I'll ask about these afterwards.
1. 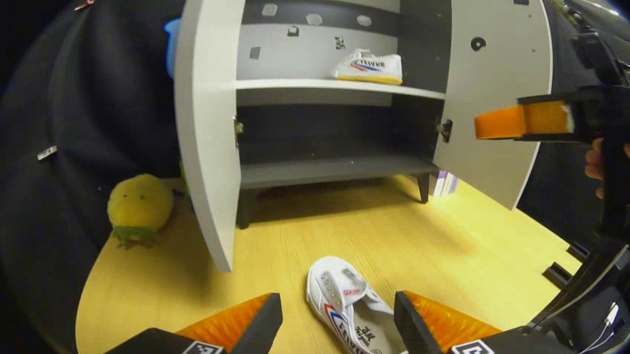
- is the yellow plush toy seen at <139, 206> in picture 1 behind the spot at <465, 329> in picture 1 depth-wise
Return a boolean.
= true
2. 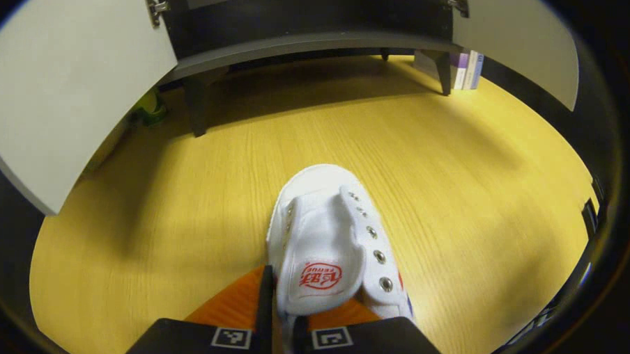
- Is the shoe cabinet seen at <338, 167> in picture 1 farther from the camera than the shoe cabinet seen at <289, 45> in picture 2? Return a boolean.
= true
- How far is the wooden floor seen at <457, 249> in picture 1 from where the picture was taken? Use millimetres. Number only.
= 399
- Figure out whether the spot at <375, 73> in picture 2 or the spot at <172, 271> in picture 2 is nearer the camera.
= spot at <172, 271> in picture 2
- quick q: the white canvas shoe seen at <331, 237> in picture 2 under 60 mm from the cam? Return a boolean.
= false
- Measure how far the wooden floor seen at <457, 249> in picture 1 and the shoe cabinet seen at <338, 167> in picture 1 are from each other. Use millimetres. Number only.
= 317
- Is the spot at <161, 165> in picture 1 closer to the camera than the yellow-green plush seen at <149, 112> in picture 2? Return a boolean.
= false
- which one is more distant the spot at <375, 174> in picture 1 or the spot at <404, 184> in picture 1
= spot at <404, 184> in picture 1
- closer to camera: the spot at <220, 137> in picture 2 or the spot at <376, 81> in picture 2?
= spot at <220, 137> in picture 2
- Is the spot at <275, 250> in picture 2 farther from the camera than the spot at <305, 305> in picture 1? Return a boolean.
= false
